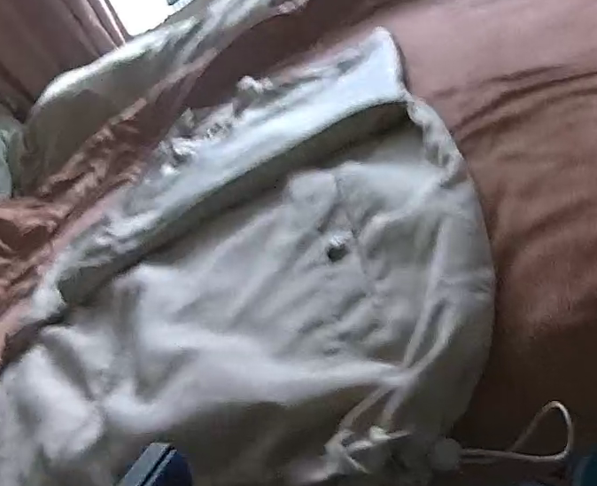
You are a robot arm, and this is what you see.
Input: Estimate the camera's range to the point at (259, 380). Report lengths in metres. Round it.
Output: 0.29 m, roughly.
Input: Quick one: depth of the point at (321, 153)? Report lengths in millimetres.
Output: Somewhere near 504 mm.
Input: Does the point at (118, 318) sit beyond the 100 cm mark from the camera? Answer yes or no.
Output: no
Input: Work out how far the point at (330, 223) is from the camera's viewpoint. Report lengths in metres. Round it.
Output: Close to 0.39 m.
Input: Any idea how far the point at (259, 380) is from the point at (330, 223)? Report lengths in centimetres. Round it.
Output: Somewhere around 14 cm.
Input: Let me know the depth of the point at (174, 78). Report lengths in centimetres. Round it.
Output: 111 cm from the camera.
